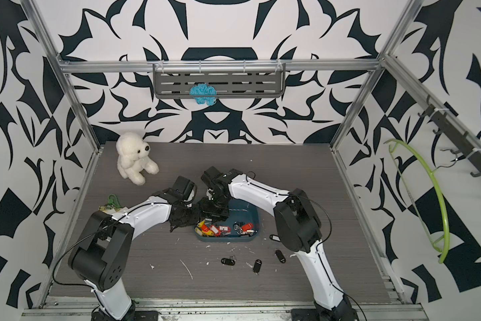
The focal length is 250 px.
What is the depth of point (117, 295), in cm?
58.2
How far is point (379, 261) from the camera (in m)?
0.902
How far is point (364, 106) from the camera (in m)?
1.063
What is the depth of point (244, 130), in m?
1.205
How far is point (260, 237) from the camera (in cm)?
93.0
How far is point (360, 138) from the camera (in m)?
1.090
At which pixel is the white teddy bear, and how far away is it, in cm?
(133, 152), 95.5 cm
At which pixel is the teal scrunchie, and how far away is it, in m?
(203, 90), 0.924 m
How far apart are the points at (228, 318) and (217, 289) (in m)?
0.088
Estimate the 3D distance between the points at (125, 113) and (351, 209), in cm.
103.7
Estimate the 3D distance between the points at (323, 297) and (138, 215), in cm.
50.7
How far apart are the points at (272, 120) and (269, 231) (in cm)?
51.2
